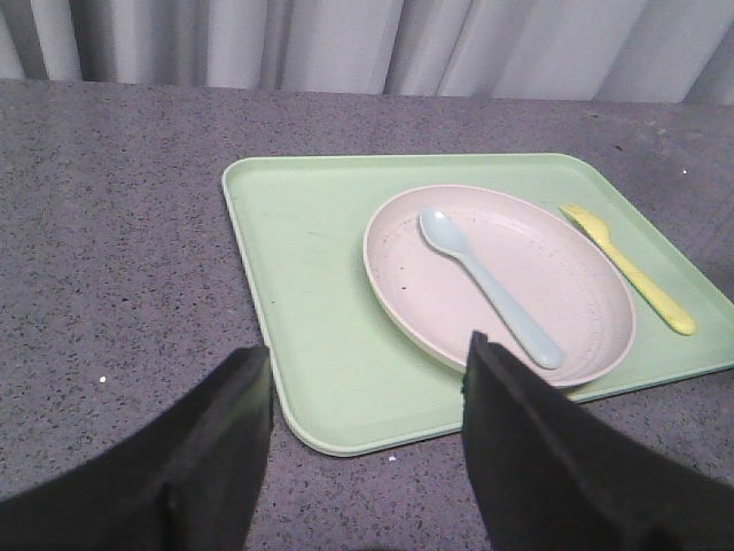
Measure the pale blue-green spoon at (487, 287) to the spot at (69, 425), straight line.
roughly 27.7 centimeters
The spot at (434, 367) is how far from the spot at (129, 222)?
roughly 23.6 centimeters
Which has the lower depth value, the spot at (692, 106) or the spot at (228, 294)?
the spot at (228, 294)
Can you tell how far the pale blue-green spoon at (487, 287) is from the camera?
roughly 41.2 centimeters
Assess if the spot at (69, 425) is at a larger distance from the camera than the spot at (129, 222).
nope
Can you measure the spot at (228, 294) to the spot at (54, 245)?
roughly 11.8 centimeters
